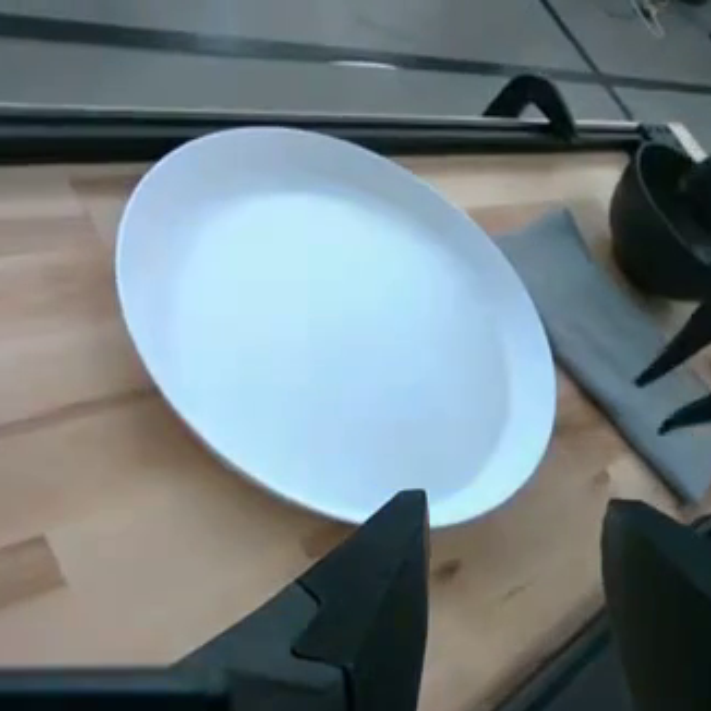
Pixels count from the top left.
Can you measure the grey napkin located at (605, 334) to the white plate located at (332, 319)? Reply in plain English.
approx 23.0cm
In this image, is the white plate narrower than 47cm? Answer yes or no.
yes
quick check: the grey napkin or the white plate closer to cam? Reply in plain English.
I'd say the white plate.
